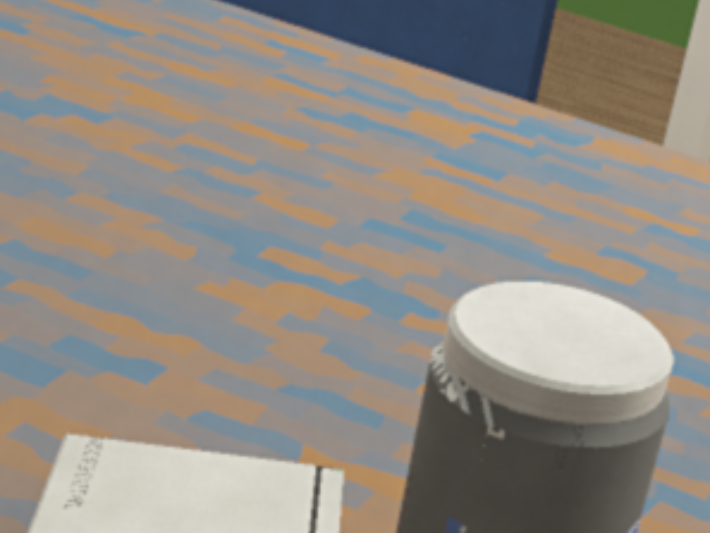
pixel 139,510 vs pixel 1,319 nearer	pixel 139,510
pixel 1,319 → the jar at 522,500 length	34 centimeters
pixel 567,331 z distance from camera	54 centimeters
lens-to-jar at 522,500 distance	52 centimeters
estimated depth of pixel 541,383	51 centimeters
pixel 567,331 → pixel 386,517 length	17 centimeters
foreground pick, pixel 594,362 vs pixel 386,517	pixel 594,362
